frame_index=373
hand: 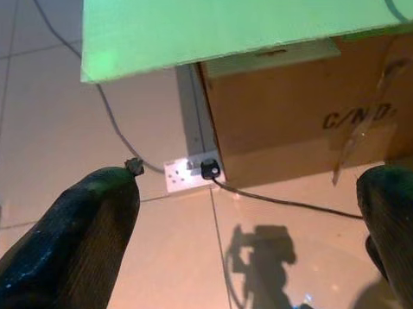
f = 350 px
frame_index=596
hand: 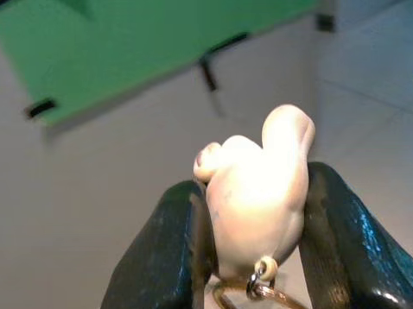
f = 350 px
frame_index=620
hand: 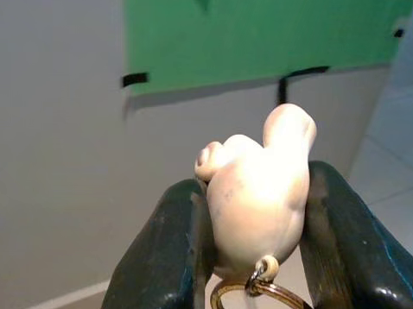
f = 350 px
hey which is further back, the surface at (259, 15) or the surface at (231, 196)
the surface at (259, 15)

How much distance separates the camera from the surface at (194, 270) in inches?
approximately 2.4 inches

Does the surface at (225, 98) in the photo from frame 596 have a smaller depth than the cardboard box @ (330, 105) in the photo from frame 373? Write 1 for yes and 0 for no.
0

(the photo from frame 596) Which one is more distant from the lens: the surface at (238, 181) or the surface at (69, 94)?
the surface at (69, 94)

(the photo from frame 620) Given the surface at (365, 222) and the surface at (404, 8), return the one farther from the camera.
the surface at (404, 8)

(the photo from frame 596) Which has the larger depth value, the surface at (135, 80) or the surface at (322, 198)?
the surface at (135, 80)

